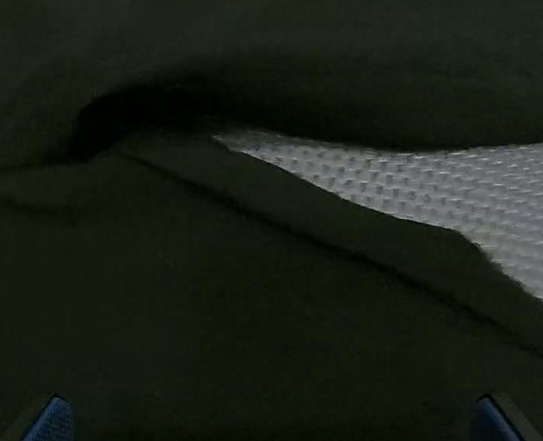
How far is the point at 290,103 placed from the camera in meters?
0.18

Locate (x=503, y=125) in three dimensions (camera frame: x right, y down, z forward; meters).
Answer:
(0.097, -0.041, 0.179)

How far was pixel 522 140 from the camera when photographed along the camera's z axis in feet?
0.58

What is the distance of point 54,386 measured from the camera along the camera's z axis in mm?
132

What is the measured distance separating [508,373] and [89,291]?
13.7 centimetres

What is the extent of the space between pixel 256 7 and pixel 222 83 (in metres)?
0.06

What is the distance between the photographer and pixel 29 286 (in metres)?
0.15

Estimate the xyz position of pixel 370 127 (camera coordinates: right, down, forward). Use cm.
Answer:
(3.8, -3.6, 17.6)

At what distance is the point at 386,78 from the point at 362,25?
3.6cm

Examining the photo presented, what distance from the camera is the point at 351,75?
0.592 ft

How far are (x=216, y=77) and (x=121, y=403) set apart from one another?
119 millimetres

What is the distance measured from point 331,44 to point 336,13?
2.6 cm

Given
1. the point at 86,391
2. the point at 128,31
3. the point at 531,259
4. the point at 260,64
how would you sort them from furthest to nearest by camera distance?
the point at 128,31 → the point at 260,64 → the point at 531,259 → the point at 86,391

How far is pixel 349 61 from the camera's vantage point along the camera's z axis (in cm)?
18.5

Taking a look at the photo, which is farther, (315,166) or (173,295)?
(315,166)

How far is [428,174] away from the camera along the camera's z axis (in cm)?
17.3

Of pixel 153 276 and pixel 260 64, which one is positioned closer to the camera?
pixel 153 276

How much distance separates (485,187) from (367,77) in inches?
2.48

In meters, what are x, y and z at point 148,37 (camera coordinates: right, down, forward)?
(-0.056, -0.084, 0.200)

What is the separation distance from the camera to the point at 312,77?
17.7 cm

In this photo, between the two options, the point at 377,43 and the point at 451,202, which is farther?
the point at 377,43

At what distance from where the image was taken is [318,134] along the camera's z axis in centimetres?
18.0

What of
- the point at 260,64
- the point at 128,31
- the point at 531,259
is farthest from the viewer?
the point at 128,31
